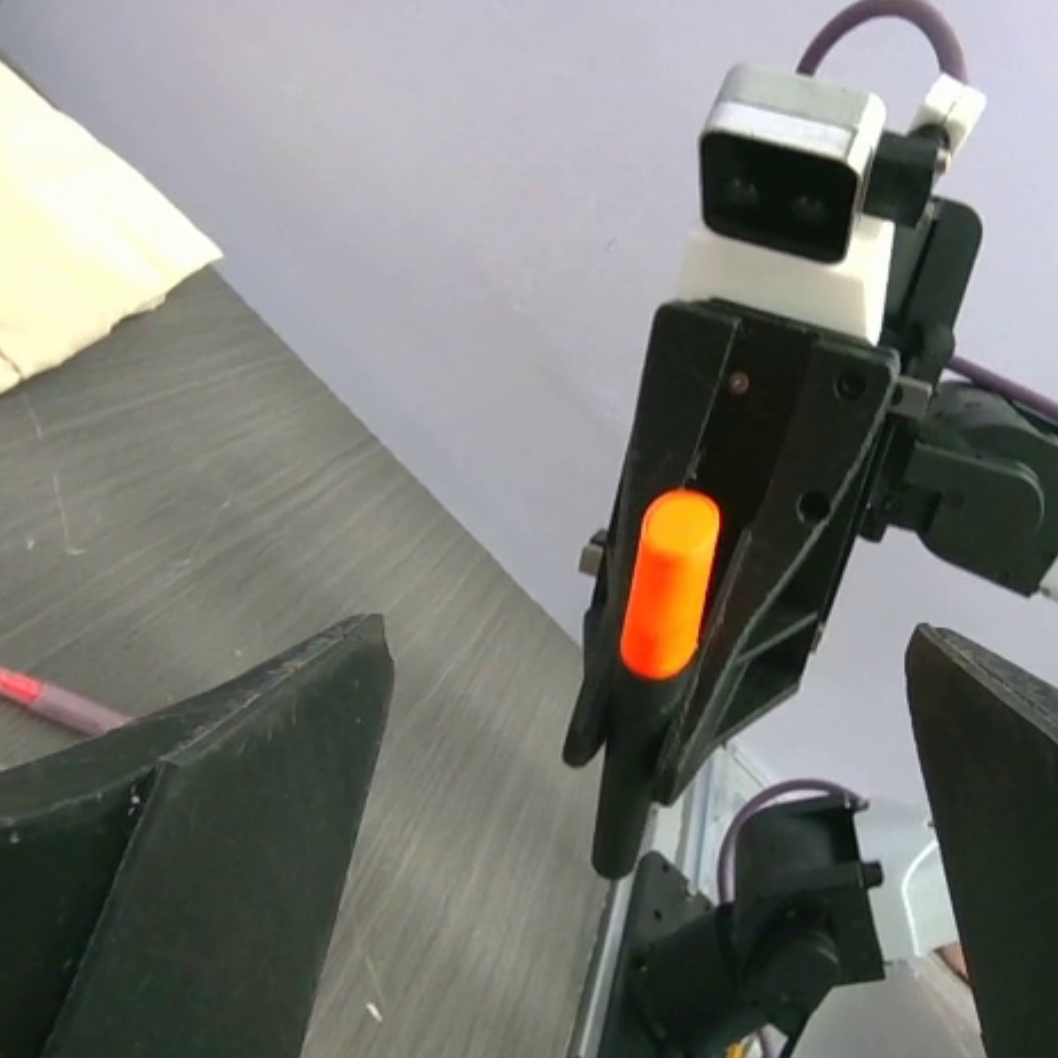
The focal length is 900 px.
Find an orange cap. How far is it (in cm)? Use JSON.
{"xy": [683, 520], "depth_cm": 18.5}
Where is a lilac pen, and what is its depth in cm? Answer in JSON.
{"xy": [46, 699], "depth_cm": 32.8}
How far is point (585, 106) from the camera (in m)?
0.615
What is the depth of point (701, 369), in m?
0.234
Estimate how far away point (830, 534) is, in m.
0.252
